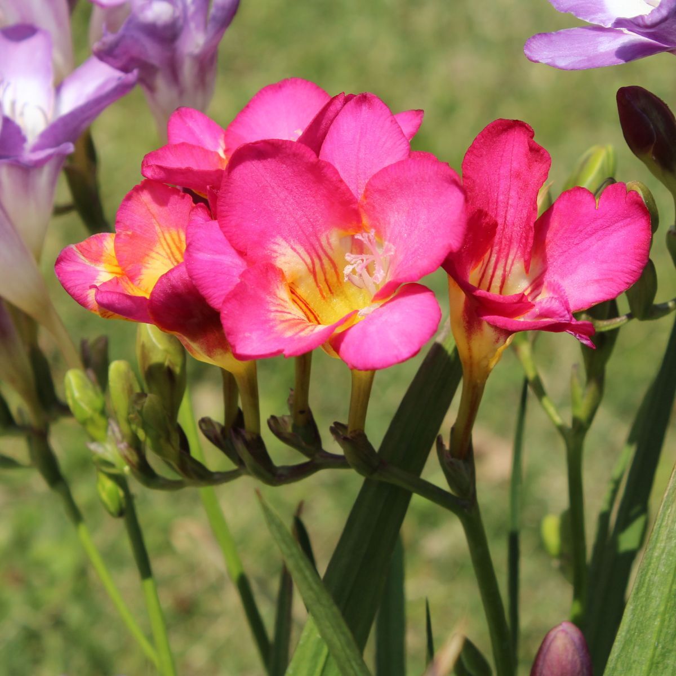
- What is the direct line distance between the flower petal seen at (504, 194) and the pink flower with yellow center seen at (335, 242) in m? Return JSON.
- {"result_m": 0.030}
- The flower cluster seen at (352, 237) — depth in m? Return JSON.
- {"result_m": 0.236}
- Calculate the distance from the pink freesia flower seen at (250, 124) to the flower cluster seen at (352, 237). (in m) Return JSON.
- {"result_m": 0.034}
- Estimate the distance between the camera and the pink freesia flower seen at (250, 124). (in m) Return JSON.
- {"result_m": 0.255}
